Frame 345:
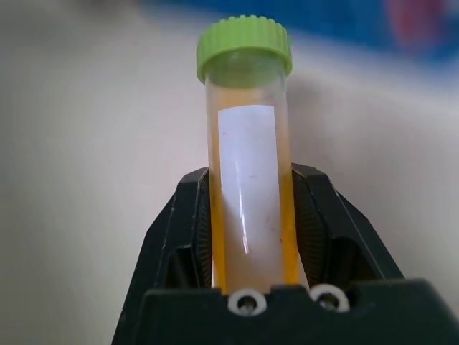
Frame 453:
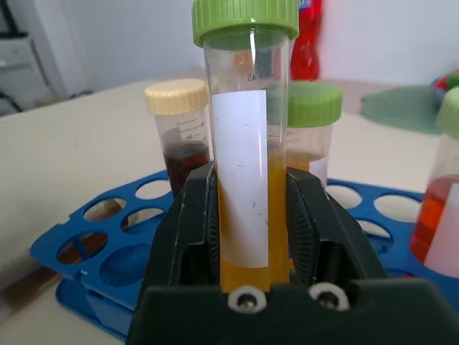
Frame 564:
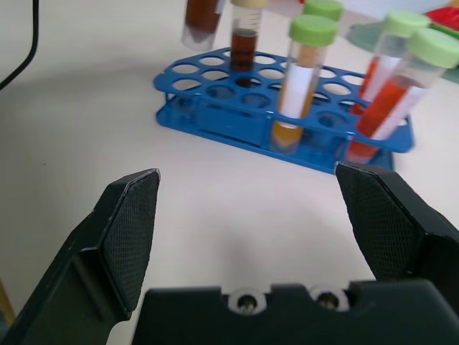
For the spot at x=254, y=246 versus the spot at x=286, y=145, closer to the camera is the spot at x=254, y=246.
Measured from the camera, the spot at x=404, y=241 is 6.7 cm away.
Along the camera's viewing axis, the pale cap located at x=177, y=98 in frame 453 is 15.6 cm out.
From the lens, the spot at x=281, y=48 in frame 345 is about 9.1 cm away.
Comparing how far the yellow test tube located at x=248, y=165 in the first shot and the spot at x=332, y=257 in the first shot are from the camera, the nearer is the spot at x=332, y=257 in the first shot.
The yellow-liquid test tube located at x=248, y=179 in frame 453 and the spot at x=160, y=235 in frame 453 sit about 3.4 cm from each other.
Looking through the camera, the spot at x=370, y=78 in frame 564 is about 28.2 cm away.
